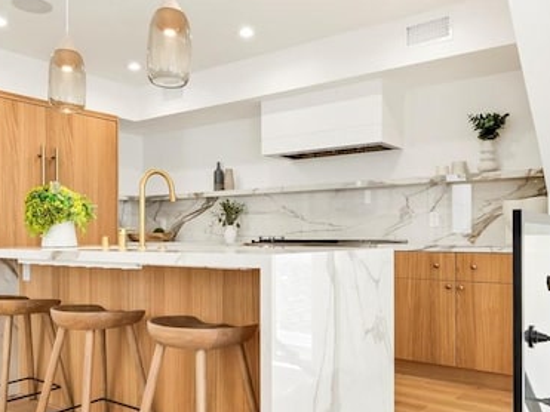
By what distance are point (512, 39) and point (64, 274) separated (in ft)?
10.0

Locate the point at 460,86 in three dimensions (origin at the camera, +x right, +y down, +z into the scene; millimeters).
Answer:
(1427, -925, 4463)

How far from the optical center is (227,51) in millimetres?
4585

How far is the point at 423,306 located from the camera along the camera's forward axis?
3891 mm

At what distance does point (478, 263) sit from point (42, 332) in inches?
109

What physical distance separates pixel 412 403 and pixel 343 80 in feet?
7.90

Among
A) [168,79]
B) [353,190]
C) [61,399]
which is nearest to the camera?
[168,79]

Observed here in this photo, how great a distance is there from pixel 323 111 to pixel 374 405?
107 inches

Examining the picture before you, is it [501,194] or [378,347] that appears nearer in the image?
[378,347]

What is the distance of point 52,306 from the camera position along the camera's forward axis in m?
2.66

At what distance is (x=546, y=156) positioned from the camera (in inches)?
98.3

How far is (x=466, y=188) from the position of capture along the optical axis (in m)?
4.37

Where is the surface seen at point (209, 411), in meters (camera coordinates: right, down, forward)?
(-0.28, 0.87, 2.26)

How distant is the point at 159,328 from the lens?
1.90m

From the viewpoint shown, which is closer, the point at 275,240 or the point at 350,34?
the point at 350,34

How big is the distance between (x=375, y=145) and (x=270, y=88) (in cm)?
100

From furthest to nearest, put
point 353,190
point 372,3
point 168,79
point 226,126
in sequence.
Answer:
1. point 226,126
2. point 353,190
3. point 372,3
4. point 168,79

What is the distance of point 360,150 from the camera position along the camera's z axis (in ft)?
15.4

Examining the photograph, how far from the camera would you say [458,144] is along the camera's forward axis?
444cm

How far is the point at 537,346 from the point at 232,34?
327 centimetres

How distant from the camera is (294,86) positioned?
4516mm

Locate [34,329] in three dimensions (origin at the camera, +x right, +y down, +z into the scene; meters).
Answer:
(-1.39, 0.72, 3.00)
